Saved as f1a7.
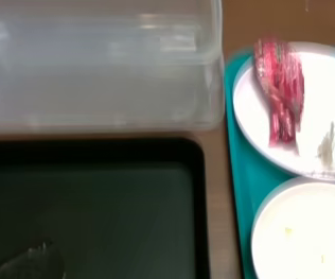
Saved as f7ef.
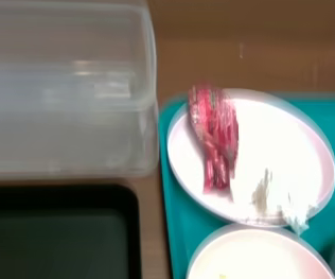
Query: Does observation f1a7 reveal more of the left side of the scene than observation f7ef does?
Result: yes
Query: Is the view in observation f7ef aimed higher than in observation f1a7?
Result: yes
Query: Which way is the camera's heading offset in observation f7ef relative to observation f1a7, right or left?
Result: right
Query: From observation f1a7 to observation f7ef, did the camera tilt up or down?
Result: up
